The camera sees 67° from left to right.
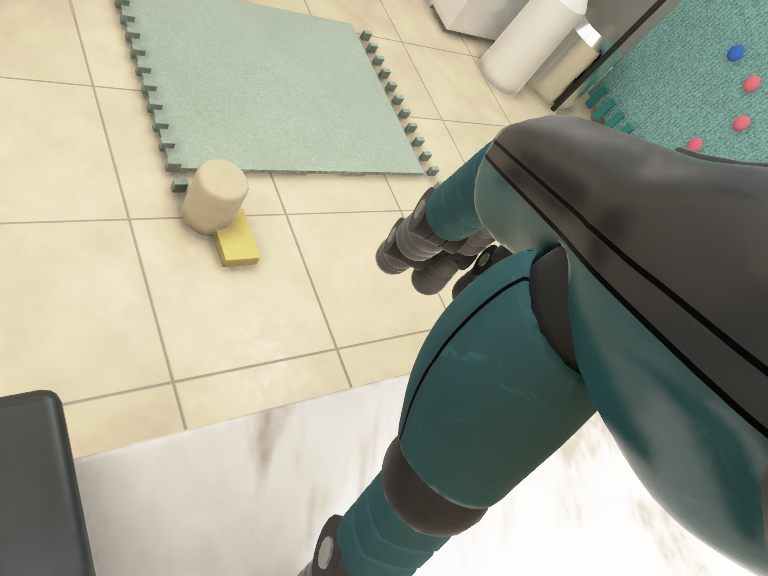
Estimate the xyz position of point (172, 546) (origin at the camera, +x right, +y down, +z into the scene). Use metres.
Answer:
(-0.054, 0.067, 0.149)

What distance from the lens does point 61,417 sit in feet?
0.41

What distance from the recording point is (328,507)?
17.5 centimetres

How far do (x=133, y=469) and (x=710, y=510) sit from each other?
139 millimetres

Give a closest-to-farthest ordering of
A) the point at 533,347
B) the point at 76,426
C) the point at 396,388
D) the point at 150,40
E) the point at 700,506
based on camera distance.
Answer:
the point at 700,506 < the point at 533,347 < the point at 396,388 < the point at 76,426 < the point at 150,40

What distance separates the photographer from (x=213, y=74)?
1486mm

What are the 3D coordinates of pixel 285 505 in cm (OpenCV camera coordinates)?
(-2.9, 6.3, 16.9)

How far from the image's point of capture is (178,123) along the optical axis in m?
1.35

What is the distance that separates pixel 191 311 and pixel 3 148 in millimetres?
476

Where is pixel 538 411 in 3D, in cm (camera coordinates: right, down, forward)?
(2.4, 1.9, 9.0)

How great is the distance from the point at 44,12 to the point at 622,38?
6.142 ft

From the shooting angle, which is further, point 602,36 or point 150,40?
point 602,36

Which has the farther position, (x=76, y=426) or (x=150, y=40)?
(x=150, y=40)

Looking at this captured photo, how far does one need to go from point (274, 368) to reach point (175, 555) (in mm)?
1054

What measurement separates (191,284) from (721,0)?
2138 millimetres

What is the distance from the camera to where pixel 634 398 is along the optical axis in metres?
0.07

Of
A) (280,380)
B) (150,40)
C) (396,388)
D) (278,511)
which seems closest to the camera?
(278,511)

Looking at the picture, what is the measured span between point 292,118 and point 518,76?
1.07 metres

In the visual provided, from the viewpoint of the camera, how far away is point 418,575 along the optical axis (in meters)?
0.18

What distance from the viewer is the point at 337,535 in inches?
5.03

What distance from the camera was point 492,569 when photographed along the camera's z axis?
0.19m

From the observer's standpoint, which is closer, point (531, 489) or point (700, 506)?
point (700, 506)

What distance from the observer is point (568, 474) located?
231 mm
